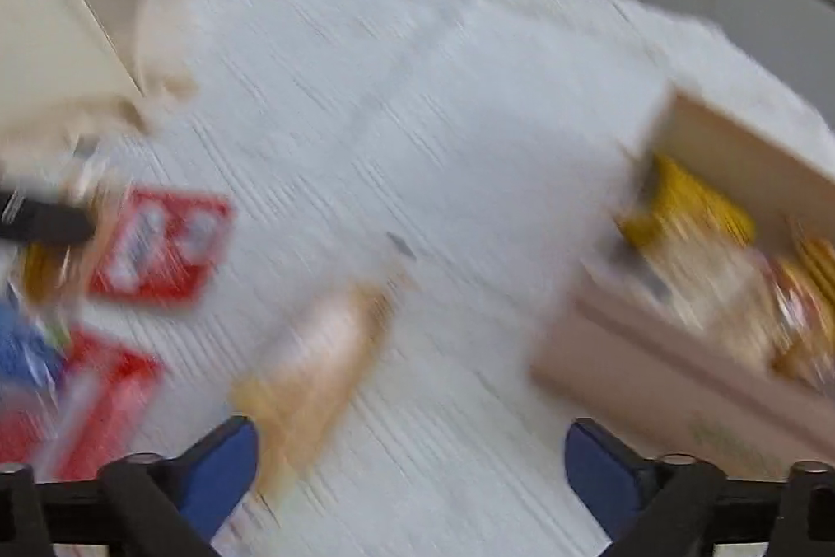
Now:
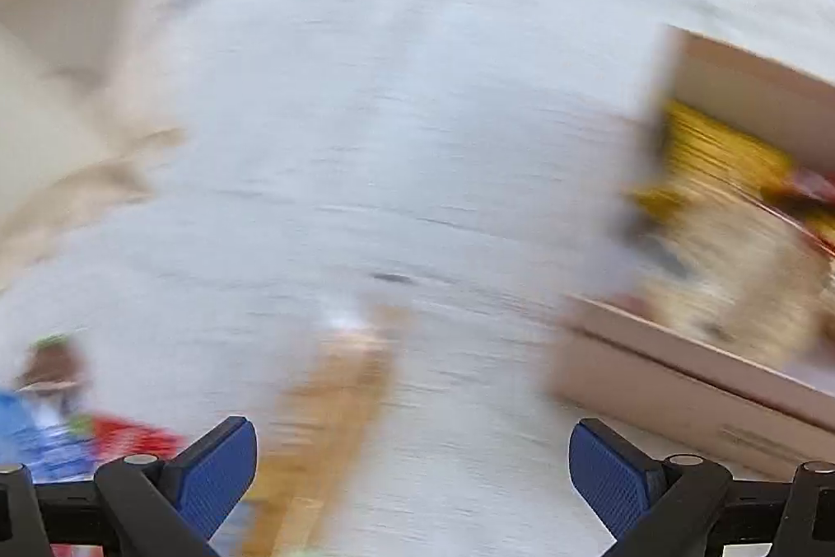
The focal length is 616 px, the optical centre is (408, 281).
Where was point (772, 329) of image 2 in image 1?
[739, 346]
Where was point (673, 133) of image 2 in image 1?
[657, 175]
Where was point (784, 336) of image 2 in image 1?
[749, 354]
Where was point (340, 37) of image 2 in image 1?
[357, 37]
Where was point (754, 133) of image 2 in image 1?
[723, 192]
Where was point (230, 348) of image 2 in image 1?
[225, 286]
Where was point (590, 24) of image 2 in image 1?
[586, 76]
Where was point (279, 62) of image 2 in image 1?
[297, 46]
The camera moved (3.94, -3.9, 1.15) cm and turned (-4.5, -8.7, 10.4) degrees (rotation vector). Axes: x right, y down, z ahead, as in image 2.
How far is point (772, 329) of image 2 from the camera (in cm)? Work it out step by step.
Match in image 1: (739, 346)
Lens distortion: too large to triangulate
Depth ≈ 22.1 cm
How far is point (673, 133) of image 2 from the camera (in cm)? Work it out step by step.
Match in image 1: (657, 175)
Lens distortion: too large to triangulate
Depth ≈ 30.0 cm
